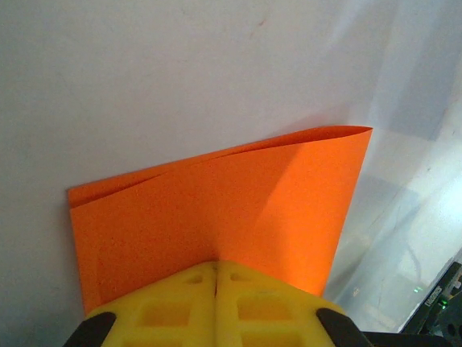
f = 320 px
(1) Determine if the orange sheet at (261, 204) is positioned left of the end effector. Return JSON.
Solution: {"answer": false}
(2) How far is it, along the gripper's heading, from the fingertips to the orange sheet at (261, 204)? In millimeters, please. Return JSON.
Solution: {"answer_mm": 11}
